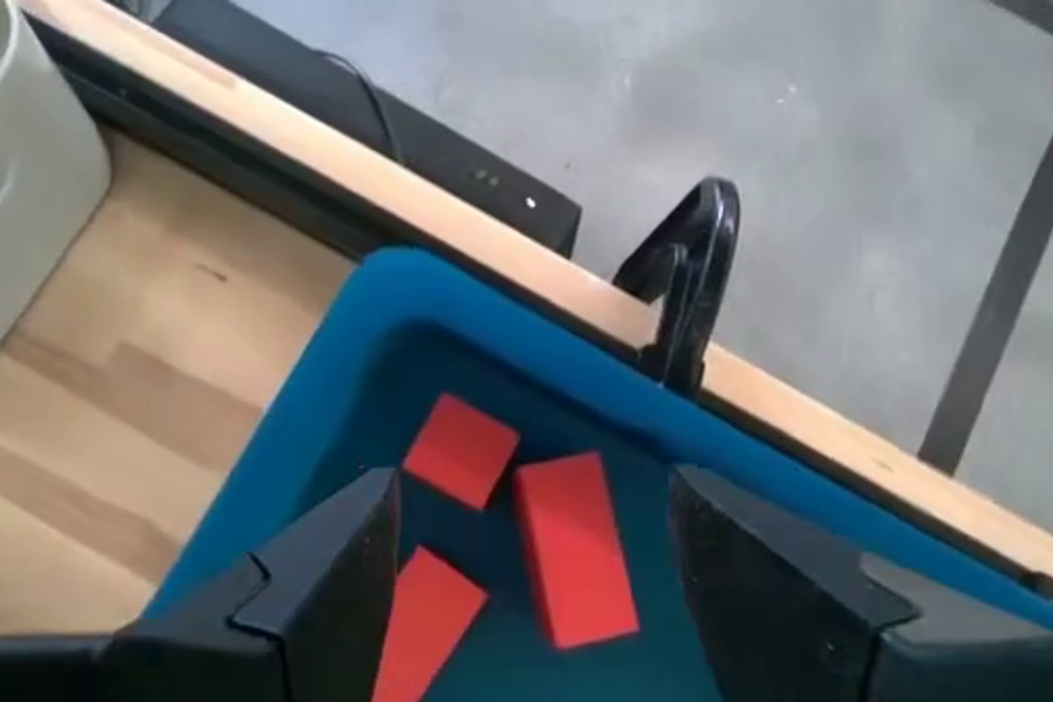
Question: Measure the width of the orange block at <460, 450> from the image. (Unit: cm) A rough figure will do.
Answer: 3cm

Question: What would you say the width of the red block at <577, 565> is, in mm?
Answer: 31mm

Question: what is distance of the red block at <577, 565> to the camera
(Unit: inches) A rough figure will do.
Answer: 9in

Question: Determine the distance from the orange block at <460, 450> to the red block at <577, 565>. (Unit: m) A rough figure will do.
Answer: 0.06m

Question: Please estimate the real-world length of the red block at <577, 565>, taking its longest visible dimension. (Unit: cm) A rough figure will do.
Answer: 6cm

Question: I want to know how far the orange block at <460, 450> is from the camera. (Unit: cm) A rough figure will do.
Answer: 23cm

